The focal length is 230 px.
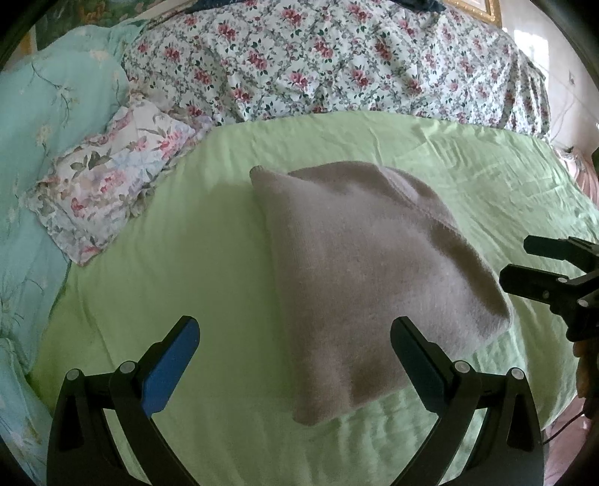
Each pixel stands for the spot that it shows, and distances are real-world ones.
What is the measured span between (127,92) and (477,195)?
2.695ft

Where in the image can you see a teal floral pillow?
[49, 123]

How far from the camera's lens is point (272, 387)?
186mm

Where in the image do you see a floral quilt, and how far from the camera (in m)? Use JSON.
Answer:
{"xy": [337, 64], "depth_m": 0.398}

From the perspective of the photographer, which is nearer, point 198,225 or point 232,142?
point 198,225

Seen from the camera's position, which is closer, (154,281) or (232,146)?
(154,281)

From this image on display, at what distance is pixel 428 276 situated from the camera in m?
0.187

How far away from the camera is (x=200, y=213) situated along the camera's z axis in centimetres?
34.5

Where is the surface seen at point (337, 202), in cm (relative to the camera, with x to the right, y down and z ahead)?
(4.7, -5.3, 24.5)

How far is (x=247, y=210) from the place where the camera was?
0.334m

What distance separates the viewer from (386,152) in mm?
393

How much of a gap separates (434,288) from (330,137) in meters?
0.365

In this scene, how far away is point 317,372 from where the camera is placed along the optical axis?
0.498 ft

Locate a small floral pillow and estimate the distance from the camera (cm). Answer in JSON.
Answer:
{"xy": [109, 187], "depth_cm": 32.4}

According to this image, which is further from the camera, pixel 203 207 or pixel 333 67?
pixel 333 67

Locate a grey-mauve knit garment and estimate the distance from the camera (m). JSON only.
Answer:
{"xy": [367, 277], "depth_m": 0.185}

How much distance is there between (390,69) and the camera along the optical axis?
1.288 feet

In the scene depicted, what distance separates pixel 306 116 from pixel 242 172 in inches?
9.22

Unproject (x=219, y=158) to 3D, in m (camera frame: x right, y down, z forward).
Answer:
(-0.149, -0.185, 0.419)

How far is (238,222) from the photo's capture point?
1.056 ft

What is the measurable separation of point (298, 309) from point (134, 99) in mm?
612

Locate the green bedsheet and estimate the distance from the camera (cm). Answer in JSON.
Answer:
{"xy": [210, 284], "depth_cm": 26.5}
